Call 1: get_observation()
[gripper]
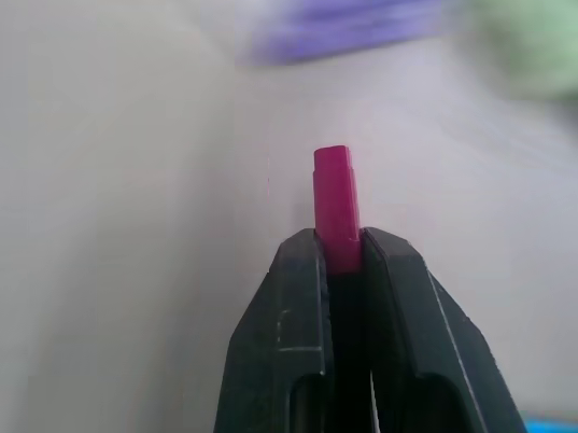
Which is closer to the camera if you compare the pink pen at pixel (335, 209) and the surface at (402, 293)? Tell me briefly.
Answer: The surface at (402, 293) is closest.
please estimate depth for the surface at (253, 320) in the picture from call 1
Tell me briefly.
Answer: Depth: 2.6 inches.
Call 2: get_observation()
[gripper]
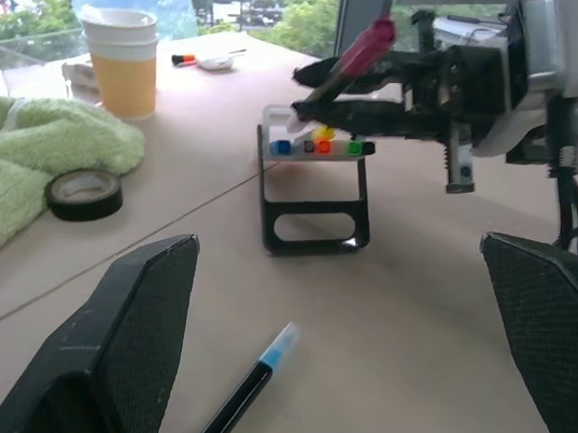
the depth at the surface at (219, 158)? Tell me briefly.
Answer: The depth is 16.0 inches.
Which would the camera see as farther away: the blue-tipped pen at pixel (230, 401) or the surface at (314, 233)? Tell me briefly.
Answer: That would be the surface at (314, 233).
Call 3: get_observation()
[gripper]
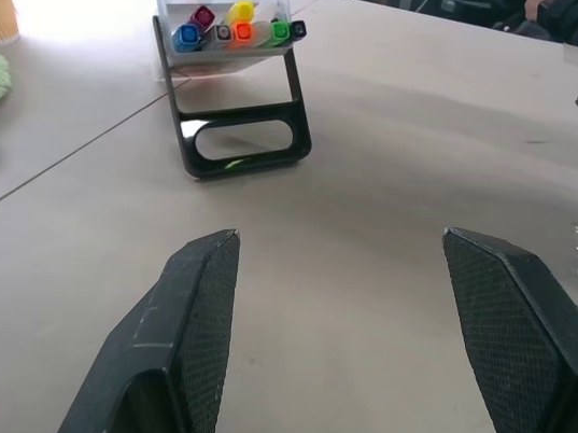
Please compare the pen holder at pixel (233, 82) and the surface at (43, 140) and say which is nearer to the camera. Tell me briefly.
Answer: Going with the surface at (43, 140).
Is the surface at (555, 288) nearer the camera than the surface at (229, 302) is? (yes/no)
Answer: Yes.
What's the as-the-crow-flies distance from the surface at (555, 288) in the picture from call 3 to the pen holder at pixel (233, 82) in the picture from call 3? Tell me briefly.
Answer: 12.1 inches
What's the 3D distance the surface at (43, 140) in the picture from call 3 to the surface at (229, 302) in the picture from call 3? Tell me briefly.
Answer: My estimate is 9.2 inches.
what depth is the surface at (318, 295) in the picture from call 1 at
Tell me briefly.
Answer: Somewhere near 2.6 inches.
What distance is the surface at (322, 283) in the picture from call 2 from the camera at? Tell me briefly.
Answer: Depth: 11.0 inches.
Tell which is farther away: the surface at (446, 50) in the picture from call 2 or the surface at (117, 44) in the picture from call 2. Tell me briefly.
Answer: It's the surface at (117, 44) in the picture from call 2.
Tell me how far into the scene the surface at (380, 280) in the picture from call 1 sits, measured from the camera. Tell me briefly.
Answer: About 2.8 inches.
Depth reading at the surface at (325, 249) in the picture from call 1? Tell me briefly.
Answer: About 3.3 inches from the camera.
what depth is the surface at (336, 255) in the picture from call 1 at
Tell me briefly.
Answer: It's roughly 3.3 inches from the lens.
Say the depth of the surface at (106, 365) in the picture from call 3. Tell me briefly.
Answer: Estimated at 2.4 inches.
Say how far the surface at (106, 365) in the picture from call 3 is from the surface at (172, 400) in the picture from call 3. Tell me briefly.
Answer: Straight line: 0.4 inches.
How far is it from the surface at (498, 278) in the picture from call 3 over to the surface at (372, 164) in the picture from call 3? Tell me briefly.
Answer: Roughly 8.1 inches in a straight line.
